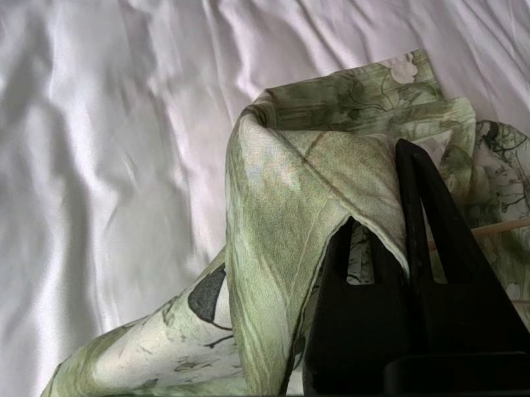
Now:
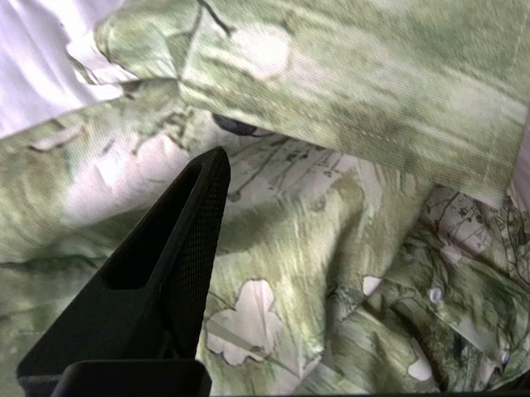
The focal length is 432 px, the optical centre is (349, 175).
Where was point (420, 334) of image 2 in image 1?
out of view
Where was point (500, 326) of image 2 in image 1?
out of view
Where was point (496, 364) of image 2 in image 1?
out of view
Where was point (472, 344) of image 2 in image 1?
out of view
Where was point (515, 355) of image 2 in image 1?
out of view
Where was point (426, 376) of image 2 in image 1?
out of view
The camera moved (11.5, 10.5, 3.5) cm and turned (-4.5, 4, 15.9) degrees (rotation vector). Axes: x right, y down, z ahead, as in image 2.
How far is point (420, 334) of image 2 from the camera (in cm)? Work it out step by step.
In image 1: out of view, so can't triangulate
Depth by eye: about 32.8 cm
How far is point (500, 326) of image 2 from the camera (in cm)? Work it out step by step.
In image 1: out of view, so can't triangulate
Depth by eye: about 37.0 cm
